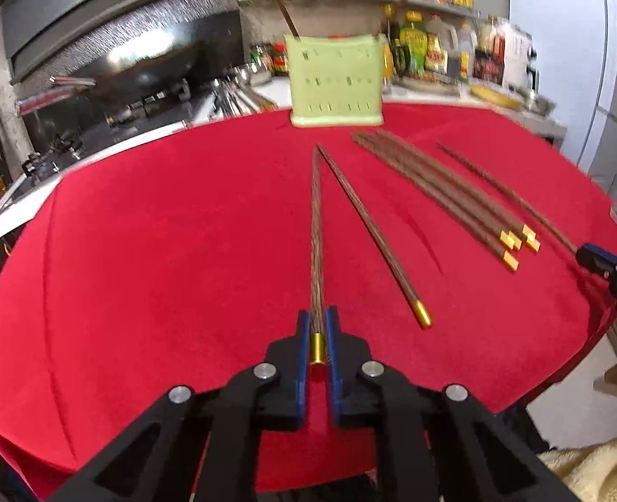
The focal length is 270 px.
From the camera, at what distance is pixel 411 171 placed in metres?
0.260

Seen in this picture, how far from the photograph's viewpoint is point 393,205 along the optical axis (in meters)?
0.226

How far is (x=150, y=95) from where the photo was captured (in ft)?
1.565

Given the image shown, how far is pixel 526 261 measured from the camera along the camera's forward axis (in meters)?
0.171

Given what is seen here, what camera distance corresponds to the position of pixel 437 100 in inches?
19.53

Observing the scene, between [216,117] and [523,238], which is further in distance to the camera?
[216,117]

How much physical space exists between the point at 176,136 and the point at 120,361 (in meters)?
0.384

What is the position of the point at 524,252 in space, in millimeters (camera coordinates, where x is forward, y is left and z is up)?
(178, -186, -1)

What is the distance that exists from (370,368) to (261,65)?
0.802 metres

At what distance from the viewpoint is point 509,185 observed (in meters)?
0.249

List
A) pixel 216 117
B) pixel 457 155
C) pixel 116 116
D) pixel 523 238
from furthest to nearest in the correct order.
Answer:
pixel 116 116
pixel 216 117
pixel 457 155
pixel 523 238

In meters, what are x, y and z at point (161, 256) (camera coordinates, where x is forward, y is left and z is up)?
(0.200, 0.121, -0.005)

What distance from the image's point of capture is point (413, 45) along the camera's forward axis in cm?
65.5

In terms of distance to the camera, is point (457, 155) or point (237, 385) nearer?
point (237, 385)

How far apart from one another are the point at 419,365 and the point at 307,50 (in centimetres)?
36.7

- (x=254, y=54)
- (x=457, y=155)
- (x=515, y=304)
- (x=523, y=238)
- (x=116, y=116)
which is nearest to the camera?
(x=515, y=304)

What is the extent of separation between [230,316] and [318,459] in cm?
9.9

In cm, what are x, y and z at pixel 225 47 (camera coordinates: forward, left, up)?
(63.2, 26.0, 62.4)

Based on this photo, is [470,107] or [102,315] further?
[470,107]

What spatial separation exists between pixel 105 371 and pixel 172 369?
5.7cm

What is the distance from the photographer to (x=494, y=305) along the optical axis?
149 millimetres

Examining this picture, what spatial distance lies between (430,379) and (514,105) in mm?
770

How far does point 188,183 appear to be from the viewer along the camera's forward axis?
0.276 meters
